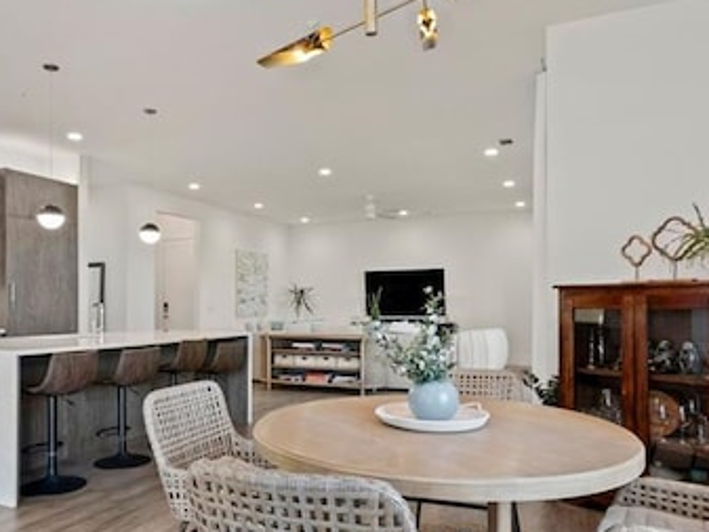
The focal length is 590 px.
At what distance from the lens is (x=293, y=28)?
3.47m

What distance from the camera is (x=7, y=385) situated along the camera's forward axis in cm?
301

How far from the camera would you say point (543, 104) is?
12.9ft

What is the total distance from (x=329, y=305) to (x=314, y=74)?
6.69 meters

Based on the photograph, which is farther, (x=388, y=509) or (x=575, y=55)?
(x=575, y=55)

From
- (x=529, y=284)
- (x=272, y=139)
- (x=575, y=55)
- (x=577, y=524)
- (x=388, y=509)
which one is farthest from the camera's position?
(x=529, y=284)

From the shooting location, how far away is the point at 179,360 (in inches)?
168

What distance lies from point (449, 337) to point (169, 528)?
5.90 feet

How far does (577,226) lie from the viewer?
140 inches

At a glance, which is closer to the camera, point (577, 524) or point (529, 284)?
point (577, 524)

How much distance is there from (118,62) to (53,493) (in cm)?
274

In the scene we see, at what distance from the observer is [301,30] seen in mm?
3500

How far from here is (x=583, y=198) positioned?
11.7 ft

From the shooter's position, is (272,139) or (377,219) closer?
(272,139)

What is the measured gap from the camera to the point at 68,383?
3224 millimetres

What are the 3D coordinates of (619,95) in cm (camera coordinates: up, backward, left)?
(95, -350, -147)

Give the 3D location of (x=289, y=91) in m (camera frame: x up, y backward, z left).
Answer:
(1.31, -4.48, 0.51)

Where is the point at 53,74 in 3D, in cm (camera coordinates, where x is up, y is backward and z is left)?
(133, -399, 211)

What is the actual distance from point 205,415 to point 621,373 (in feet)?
6.79

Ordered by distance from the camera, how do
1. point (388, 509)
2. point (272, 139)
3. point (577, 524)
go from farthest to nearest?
point (272, 139) → point (577, 524) → point (388, 509)

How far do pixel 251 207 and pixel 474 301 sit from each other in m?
3.98

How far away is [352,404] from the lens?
2.25 metres

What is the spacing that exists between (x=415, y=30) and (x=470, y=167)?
139 inches
